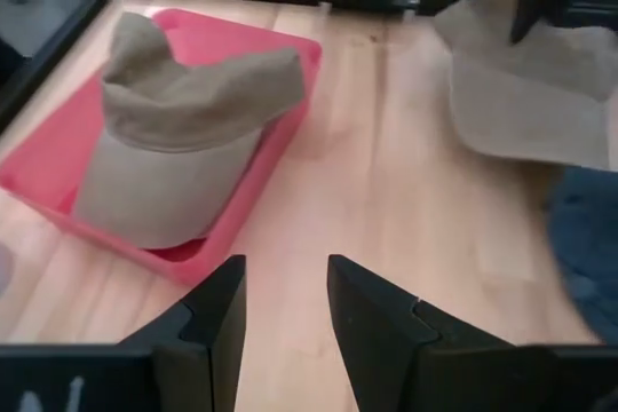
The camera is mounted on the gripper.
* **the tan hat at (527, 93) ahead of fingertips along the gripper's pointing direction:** 26.1cm
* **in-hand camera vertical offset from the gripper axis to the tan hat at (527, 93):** up: 4.1cm
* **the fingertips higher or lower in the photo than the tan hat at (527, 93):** lower
